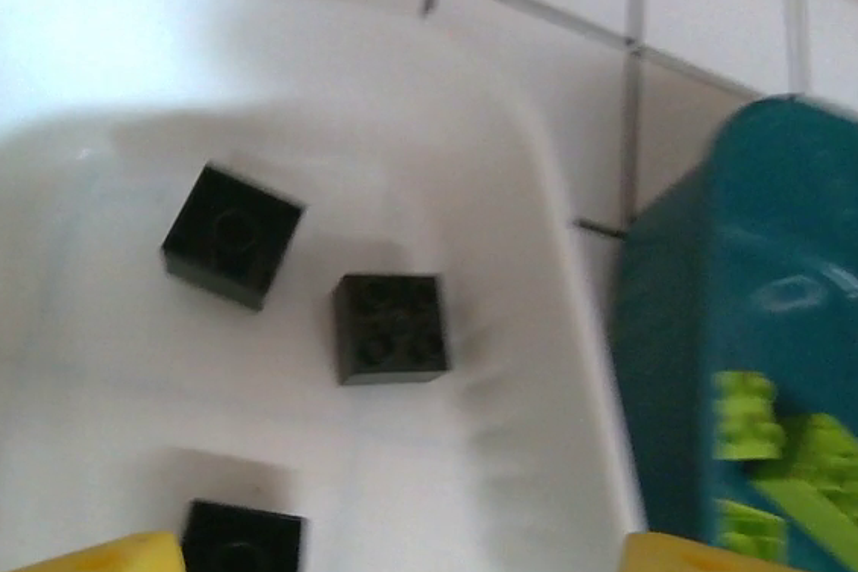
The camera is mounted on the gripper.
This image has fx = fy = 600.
If the white bin seen at 90,393 were shoved to the left across the picture, would it head toward the middle or the edge?
Answer:
The edge
Would it be wrong to say the part of the teal bin seen at 747,275 is in the right half of the picture?
Answer:
No
Which image half, right or left, should the arm drop a lid in so it is on the other side from the part of the white bin seen at 90,393?
Answer:
Right
